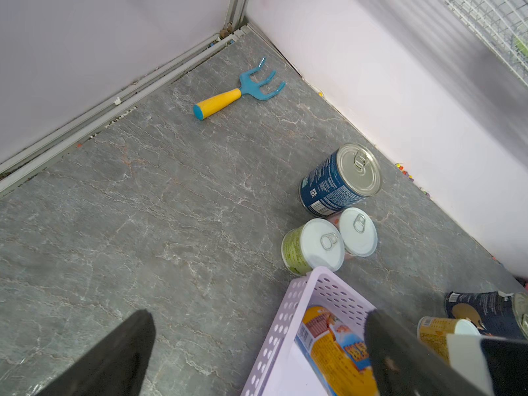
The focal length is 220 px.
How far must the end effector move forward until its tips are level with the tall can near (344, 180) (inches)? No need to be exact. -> 9 in
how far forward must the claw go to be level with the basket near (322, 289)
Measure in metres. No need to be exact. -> 0.16 m
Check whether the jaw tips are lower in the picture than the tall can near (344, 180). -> yes
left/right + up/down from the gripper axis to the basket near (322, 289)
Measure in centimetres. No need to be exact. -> right by 9 cm, then down by 16 cm
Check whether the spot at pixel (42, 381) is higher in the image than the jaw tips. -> no
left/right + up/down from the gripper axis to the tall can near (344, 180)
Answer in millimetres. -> right by 127 mm, then down by 39 mm
